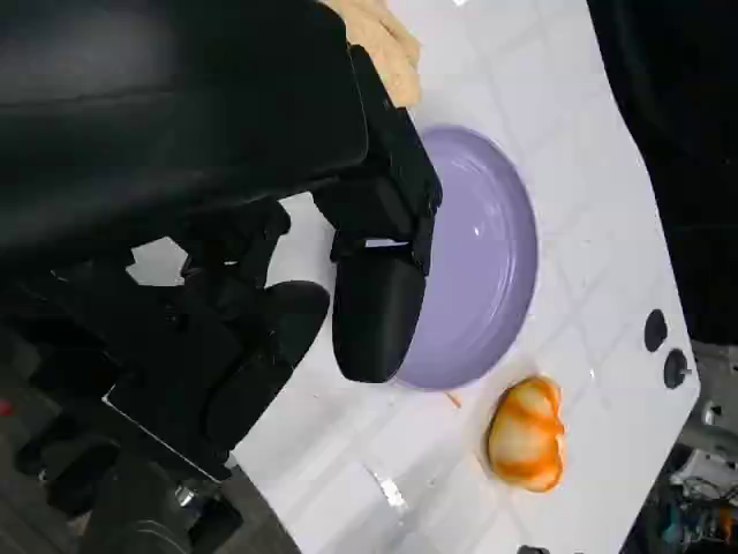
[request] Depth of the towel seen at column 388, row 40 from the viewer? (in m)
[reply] The depth is 0.258 metres.
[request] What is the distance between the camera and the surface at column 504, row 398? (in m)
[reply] Roughly 0.406 metres from the viewpoint.
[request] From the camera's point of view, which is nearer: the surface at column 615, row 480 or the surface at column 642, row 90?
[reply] The surface at column 615, row 480.
